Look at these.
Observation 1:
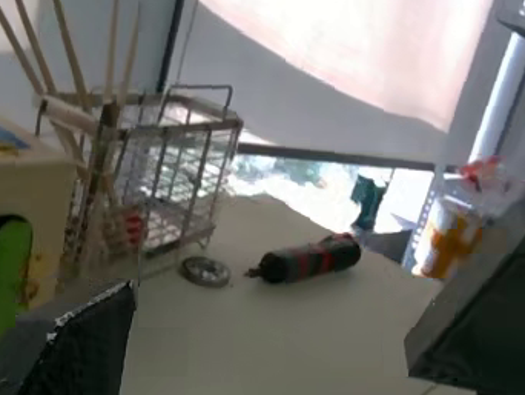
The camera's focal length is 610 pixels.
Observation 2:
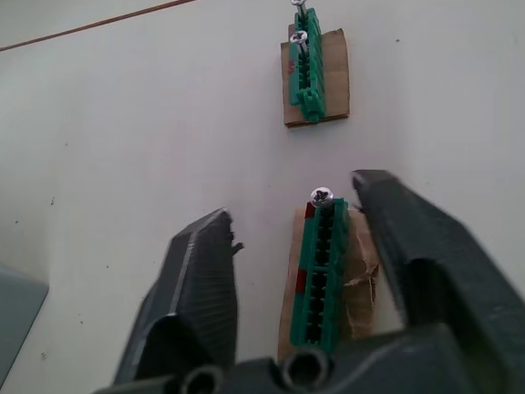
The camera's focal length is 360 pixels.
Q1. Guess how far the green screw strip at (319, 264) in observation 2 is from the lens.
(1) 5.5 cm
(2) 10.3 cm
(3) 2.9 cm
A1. 2

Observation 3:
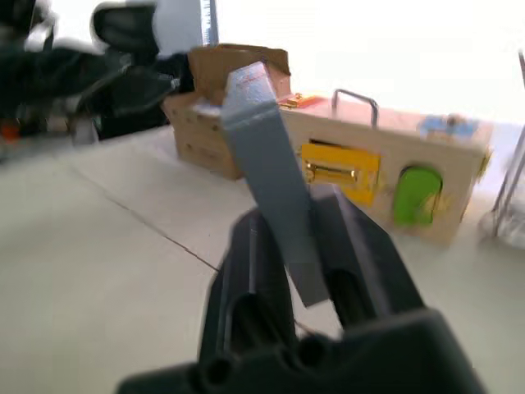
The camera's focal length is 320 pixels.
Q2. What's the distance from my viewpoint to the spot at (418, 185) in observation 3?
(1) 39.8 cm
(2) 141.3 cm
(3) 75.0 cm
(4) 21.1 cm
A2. 1

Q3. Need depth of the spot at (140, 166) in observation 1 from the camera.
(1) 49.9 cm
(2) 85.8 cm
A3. 1

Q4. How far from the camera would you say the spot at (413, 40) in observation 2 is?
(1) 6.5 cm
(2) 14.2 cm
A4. 2

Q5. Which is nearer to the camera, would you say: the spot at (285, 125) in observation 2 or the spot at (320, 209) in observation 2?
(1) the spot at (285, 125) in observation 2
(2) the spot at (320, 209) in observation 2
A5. 2

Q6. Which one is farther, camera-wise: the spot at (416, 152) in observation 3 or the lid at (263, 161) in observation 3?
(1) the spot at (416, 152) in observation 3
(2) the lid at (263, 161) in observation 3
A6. 1

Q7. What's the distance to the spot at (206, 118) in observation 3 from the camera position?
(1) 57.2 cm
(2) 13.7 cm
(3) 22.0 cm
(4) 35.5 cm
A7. 1

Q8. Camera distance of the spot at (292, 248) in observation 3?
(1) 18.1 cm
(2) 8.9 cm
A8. 2

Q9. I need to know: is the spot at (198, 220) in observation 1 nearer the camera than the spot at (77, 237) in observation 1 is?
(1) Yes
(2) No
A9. 2

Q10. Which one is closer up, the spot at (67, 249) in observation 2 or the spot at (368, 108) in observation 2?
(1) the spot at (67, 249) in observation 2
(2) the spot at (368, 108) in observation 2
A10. 2

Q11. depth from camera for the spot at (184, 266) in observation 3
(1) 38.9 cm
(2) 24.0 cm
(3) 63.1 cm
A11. 1

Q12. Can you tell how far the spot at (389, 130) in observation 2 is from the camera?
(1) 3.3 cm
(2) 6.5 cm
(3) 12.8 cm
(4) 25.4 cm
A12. 3

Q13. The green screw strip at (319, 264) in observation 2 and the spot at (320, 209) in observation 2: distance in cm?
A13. 1.6 cm

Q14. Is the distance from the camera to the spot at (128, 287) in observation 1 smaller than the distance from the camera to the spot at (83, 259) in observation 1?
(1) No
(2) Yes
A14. 2

